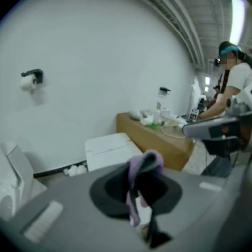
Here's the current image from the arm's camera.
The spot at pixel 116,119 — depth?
90.2 cm
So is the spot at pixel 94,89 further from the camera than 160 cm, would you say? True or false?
False
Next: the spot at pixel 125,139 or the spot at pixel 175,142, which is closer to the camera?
The spot at pixel 175,142
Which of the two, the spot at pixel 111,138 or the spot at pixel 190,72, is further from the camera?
The spot at pixel 190,72
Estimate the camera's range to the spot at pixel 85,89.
59.3 cm
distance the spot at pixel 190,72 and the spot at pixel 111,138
335.7 cm
